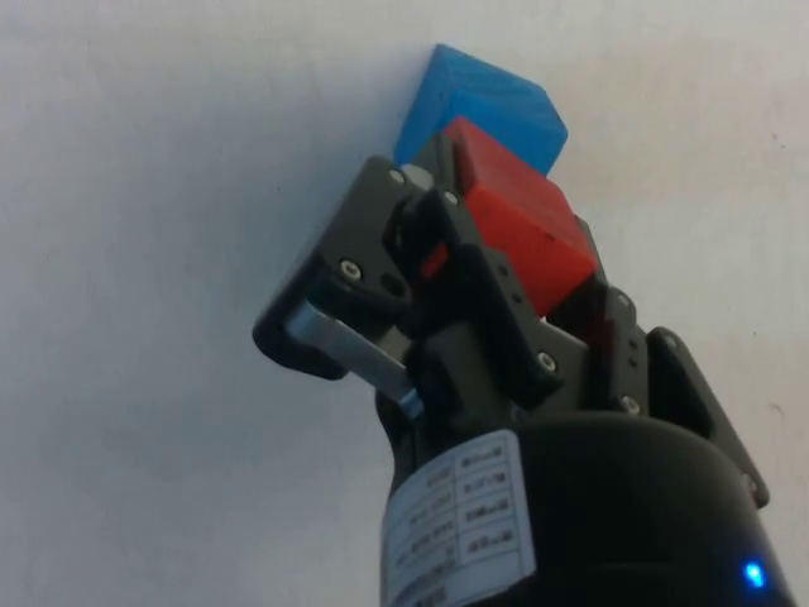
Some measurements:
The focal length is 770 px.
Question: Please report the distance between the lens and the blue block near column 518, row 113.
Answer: 28.3 cm.

